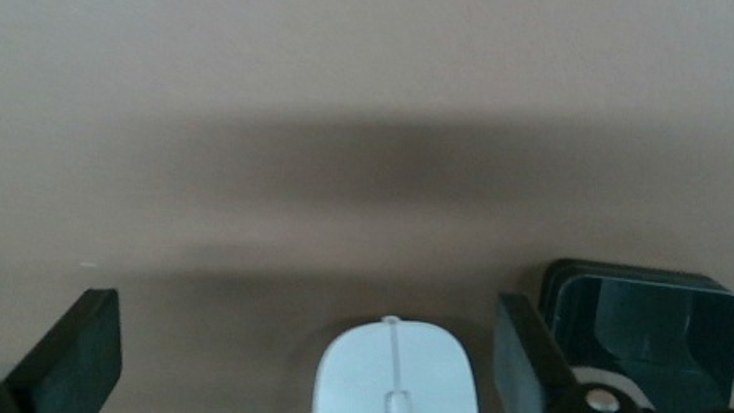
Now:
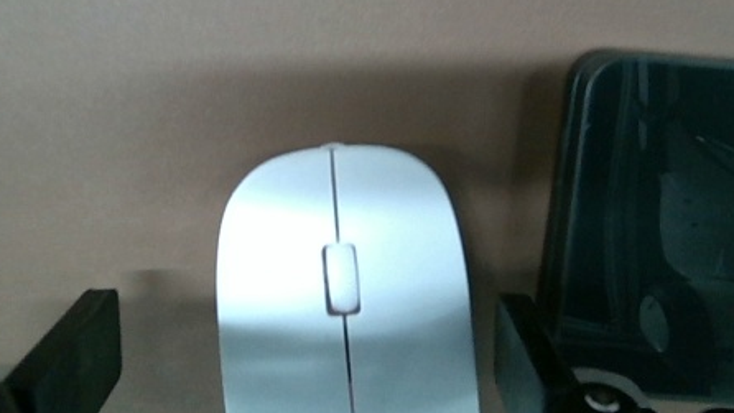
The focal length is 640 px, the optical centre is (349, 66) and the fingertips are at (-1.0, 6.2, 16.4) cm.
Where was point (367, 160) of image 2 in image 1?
[417, 333]
